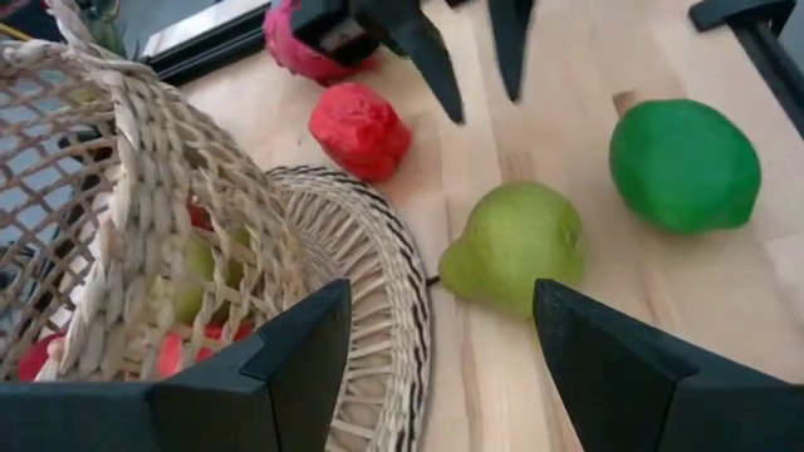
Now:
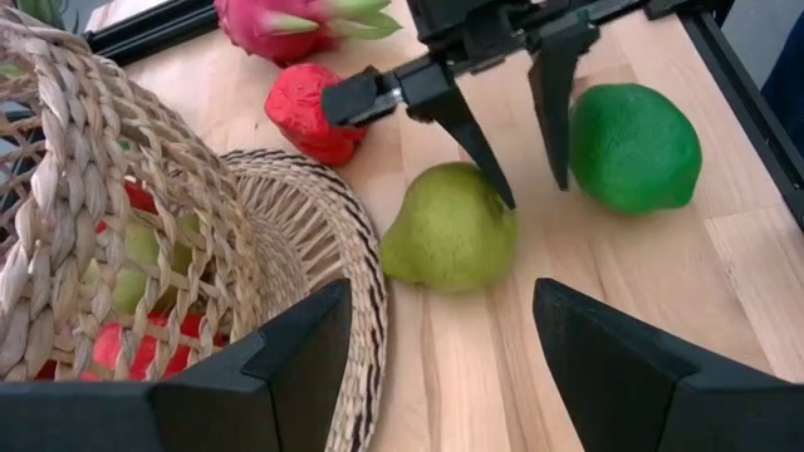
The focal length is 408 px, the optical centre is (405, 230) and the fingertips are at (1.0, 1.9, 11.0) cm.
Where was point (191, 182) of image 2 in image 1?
[241, 199]
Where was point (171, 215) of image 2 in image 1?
[226, 233]
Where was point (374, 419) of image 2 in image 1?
[417, 437]
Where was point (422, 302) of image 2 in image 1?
[463, 321]
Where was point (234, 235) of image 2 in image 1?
[280, 250]
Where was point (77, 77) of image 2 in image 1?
[146, 104]
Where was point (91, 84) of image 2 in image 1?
[157, 111]
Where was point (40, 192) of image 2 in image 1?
[116, 213]
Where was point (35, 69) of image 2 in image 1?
[112, 99]
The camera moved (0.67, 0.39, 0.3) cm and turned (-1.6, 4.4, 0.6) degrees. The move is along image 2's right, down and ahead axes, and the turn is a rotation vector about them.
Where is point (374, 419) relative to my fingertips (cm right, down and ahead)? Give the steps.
Same point in image 1: (417, 437)
Lens distortion: small, but the shift is too small to rely on once the turn is undone
Depth: about 25.3 cm
Right of the camera: about -1.9 cm
Down from the camera: about 11.9 cm
From the fingertips = (right, down, depth) - fingertips = (-1.9, 11.9, 25.3) - (1.0, 1.9, 11.0) = (-2.9, 10.0, 14.3) cm
Is that point where the fingertips would close? no
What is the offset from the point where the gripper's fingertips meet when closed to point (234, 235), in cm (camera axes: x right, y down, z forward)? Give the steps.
Same point in image 1: (280, 250)
Lens distortion: small, but the shift is too small to rely on once the turn is undone
Depth: about 24.6 cm
Right of the camera = (x - centre x) * depth / focal length = (234 - 405) * 24.6 / 408 = -10.3 cm
Down from the camera = (y - centre y) * depth / focal length = (235 - 230) * 24.6 / 408 = 0.3 cm
From the fingertips = (right, down, depth) - fingertips = (-10.3, 0.3, 24.6) - (1.0, 1.9, 11.0) = (-11.3, -1.6, 13.6) cm
Is that point where the fingertips would close? no
